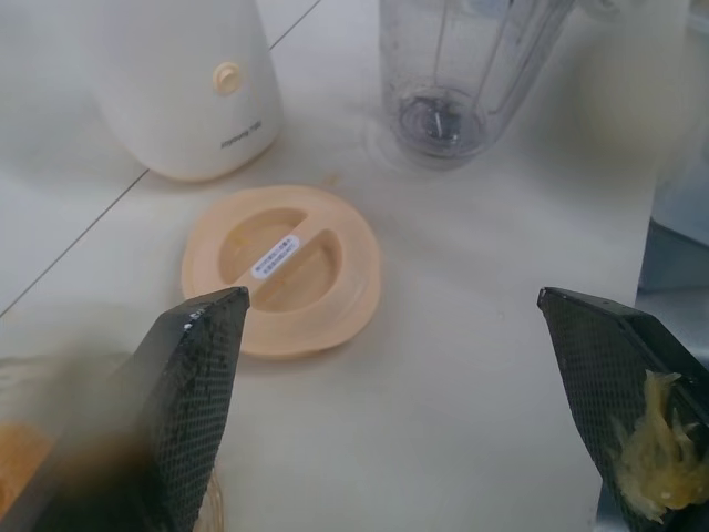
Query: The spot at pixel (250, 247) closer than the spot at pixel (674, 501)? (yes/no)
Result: no
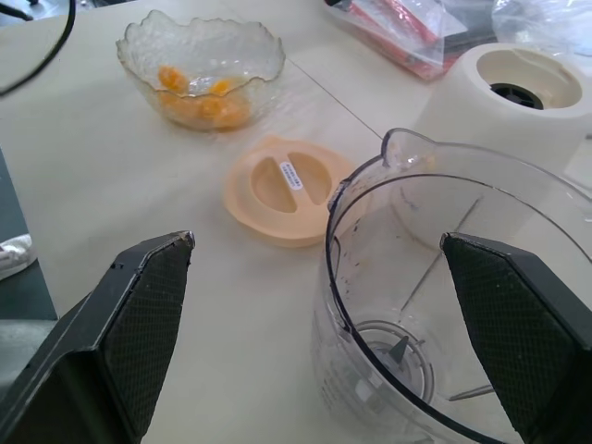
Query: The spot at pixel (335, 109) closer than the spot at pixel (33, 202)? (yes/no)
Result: no
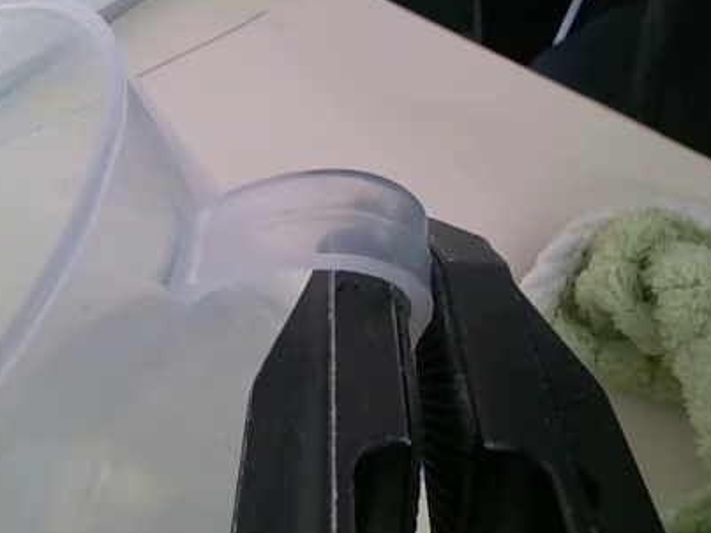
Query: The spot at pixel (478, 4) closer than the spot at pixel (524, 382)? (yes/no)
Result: no
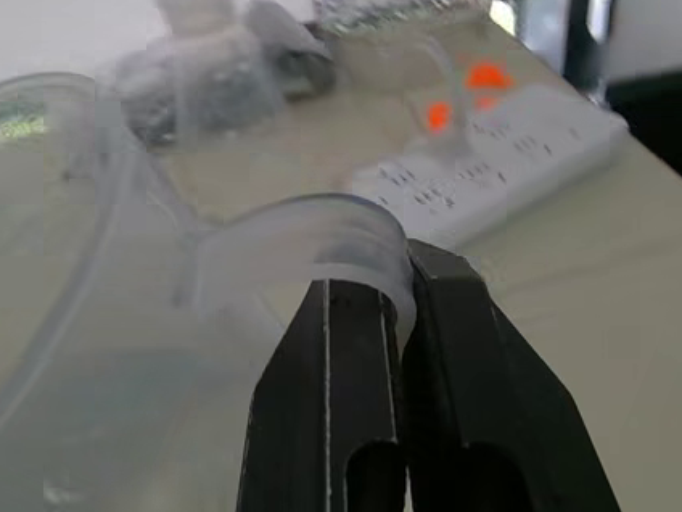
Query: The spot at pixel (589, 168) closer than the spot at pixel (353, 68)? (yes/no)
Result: yes
